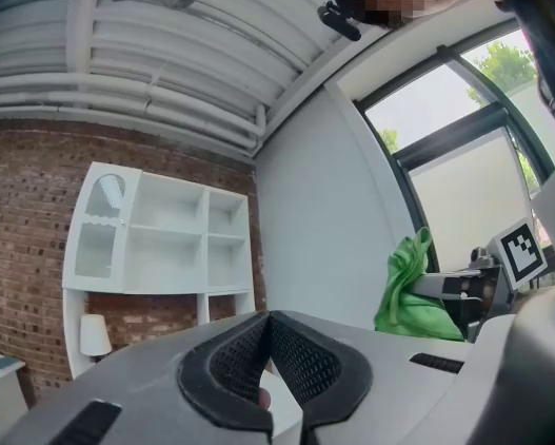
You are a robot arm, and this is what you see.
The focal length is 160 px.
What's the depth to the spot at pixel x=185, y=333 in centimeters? The spot at pixel x=185, y=333 sits about 6.7 centimetres away.
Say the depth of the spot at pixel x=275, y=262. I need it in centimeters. That's 131.9 centimetres.
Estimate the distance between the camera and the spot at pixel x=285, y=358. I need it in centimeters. The camera is 7.8 centimetres from the spot at pixel x=285, y=358.
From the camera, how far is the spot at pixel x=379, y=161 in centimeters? Approximately 78.7 centimetres.
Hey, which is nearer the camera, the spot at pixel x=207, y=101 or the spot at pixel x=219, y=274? The spot at pixel x=219, y=274 is nearer the lens.
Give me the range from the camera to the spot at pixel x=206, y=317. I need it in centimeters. I'd say 73.2 centimetres.
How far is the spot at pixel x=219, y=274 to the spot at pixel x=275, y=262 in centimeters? Around 47.5 centimetres, point to point.
